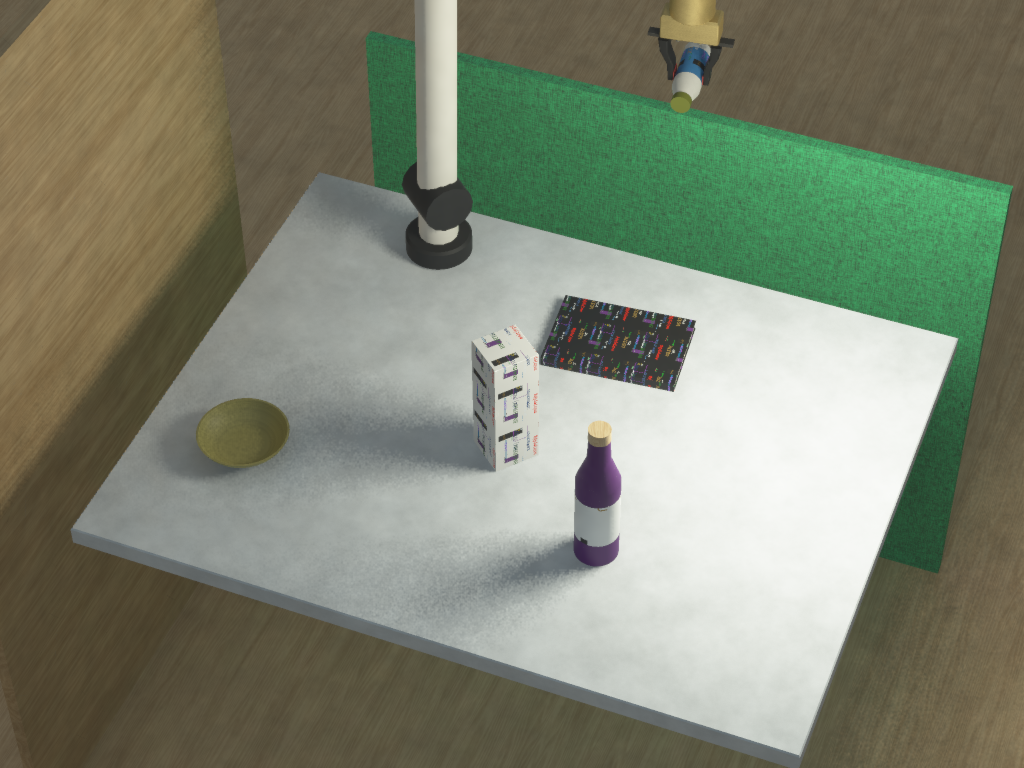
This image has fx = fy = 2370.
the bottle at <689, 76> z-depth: 353 centimeters
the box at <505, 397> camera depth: 314 centimeters
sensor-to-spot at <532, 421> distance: 320 centimeters
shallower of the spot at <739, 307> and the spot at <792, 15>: the spot at <739, 307>
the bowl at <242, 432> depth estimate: 328 centimeters
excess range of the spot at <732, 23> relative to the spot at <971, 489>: 96 centimeters
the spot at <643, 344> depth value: 338 centimeters
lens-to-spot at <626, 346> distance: 338 centimeters
